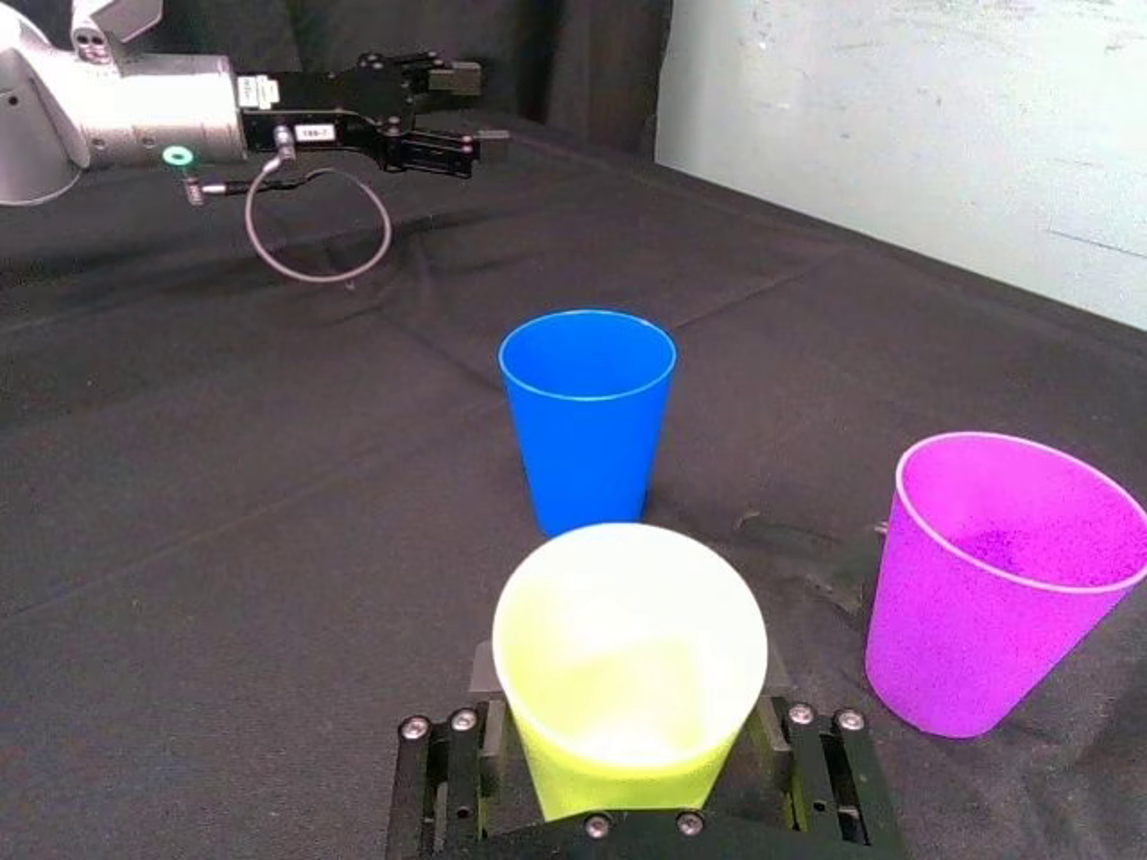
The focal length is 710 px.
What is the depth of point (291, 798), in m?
0.211
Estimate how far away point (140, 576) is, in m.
0.281
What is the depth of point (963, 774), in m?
0.214
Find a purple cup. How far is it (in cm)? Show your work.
Position in the image: (1017, 545)
Edge pixels: (985, 732), (1035, 442)
Size in the image = √((1035 - 985)² + (732 - 442)²) = 294 px
Actual size ≈ 9.2 cm
Depth = focal length · actual size / size in the image = 710 · 9.2 / 294 = 22.2 cm
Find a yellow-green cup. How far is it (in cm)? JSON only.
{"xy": [631, 645], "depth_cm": 18.1}
